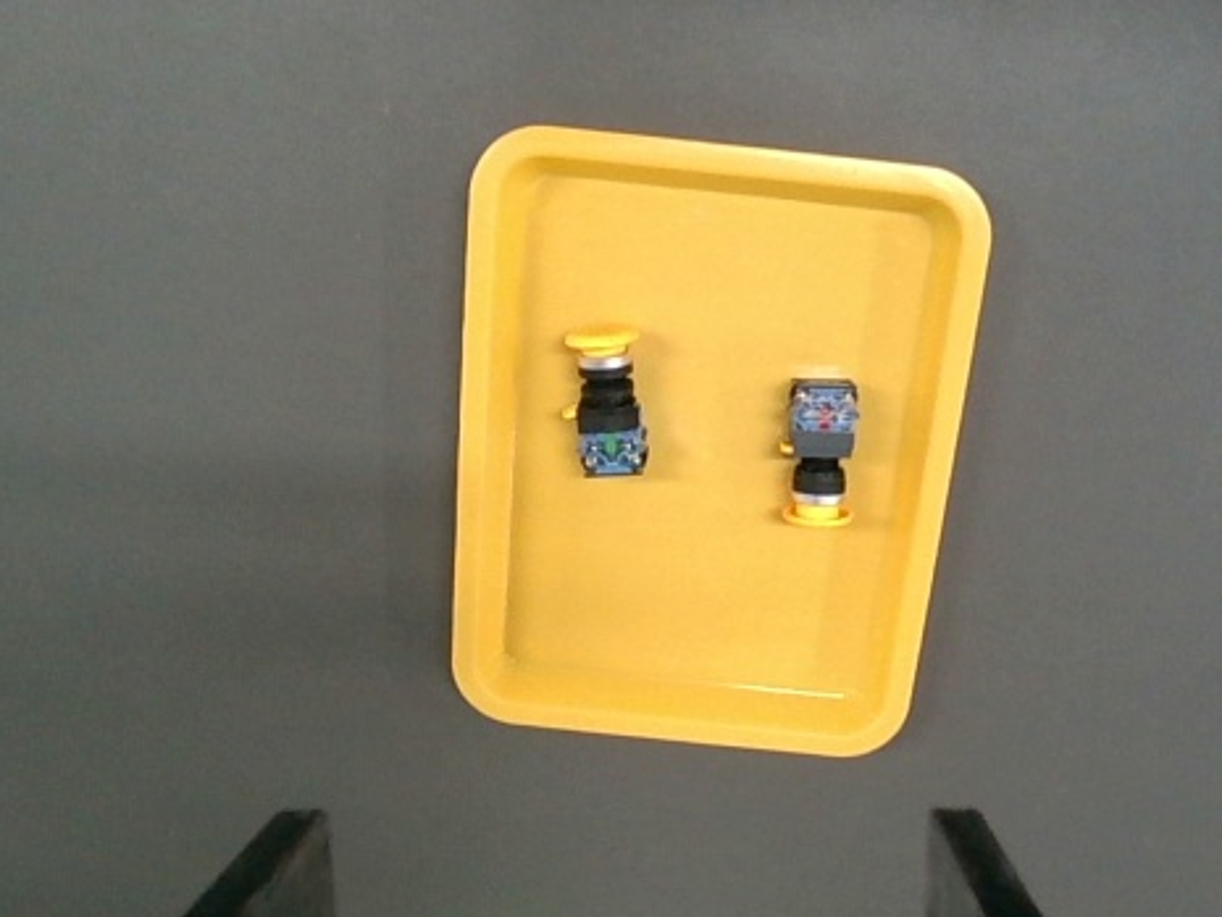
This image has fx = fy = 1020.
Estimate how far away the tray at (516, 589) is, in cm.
57.5
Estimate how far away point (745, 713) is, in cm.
60.8
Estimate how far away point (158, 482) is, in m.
0.595
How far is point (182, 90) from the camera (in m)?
0.534
